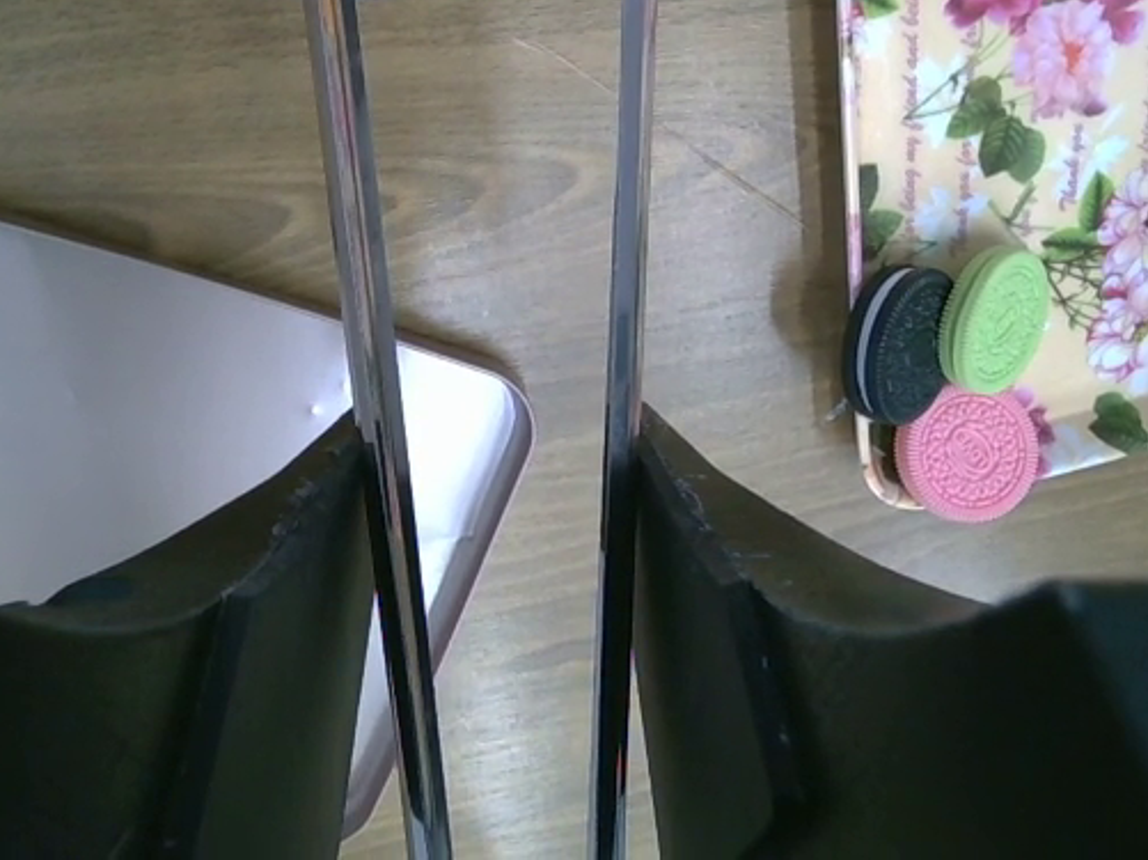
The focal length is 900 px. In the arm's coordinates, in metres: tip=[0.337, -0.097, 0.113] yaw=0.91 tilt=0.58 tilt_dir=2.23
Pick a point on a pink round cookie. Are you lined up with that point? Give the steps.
Pink round cookie: at (968, 457)
Going straight down, the gripper lands at: (442, 262)
Error right in the picture: about 0.160 m
Error up in the picture: about -0.067 m
Picture right, in the arm's axes = (cos(yaw), sin(yaw)) = (cos(0.91), sin(0.91)) = (0.614, 0.790)
Picture up, in the arm's axes = (-sin(yaw), cos(yaw)) = (-0.790, 0.614)
Move = error right * picture right + error up * picture up = 0.160 * (0.614, 0.790) + (-0.067) * (-0.790, 0.614) = (0.151, 0.085) m
Target = tip + move = (0.337, -0.097) + (0.151, 0.085) = (0.488, -0.012) m
Distance to move = sqrt(0.151^2 + 0.085^2) = 0.173 m
Lined up (within 0.02 m)? 0.173 >= 0.02, so no
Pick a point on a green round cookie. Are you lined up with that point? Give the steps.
Green round cookie: at (997, 308)
Going straight down, the gripper lands at: (442, 262)
Error right in the picture: about 0.158 m
Error up in the picture: about -0.018 m
Picture right, in the arm's axes = (cos(yaw), sin(yaw)) = (cos(0.91), sin(0.91)) = (0.614, 0.790)
Picture up, in the arm's axes = (-sin(yaw), cos(yaw)) = (-0.790, 0.614)
Move = error right * picture right + error up * picture up = 0.158 * (0.614, 0.790) + (-0.018) * (-0.790, 0.614) = (0.111, 0.114) m
Target = tip + move = (0.337, -0.097) + (0.111, 0.114) = (0.448, 0.017) m
Distance to move = sqrt(0.111^2 + 0.114^2) = 0.159 m
Lined up (within 0.02 m)? 0.159 >= 0.02, so no
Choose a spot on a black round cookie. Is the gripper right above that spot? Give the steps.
Black round cookie: at (892, 345)
Going straight down, the gripper lands at: (442, 262)
Error right in the picture: about 0.119 m
Error up in the picture: about -0.023 m
Picture right, in the arm's axes = (cos(yaw), sin(yaw)) = (cos(0.91), sin(0.91)) = (0.614, 0.790)
Picture up, in the arm's axes = (-sin(yaw), cos(yaw)) = (-0.790, 0.614)
Move = error right * picture right + error up * picture up = 0.119 * (0.614, 0.790) + (-0.023) * (-0.790, 0.614) = (0.091, 0.080) m
Target = tip + move = (0.337, -0.097) + (0.091, 0.080) = (0.428, -0.017) m
Distance to move = sqrt(0.091^2 + 0.080^2) = 0.121 m
Lined up (within 0.02 m)? 0.121 >= 0.02, so no
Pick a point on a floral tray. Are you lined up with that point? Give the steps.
Floral tray: at (1039, 40)
Going straight down, the gripper lands at: (442, 262)
Error right in the picture: about 0.168 m
Error up in the picture: about 0.056 m
Picture right, in the arm's axes = (cos(yaw), sin(yaw)) = (cos(0.91), sin(0.91)) = (0.614, 0.790)
Picture up, in the arm's axes = (-sin(yaw), cos(yaw)) = (-0.790, 0.614)
Move = error right * picture right + error up * picture up = 0.168 * (0.614, 0.790) + 0.056 * (-0.790, 0.614) = (0.059, 0.167) m
Target = tip + move = (0.337, -0.097) + (0.059, 0.167) = (0.396, 0.070) m
Distance to move = sqrt(0.059^2 + 0.167^2) = 0.177 m
Lined up (within 0.02 m)? 0.177 >= 0.02, so no
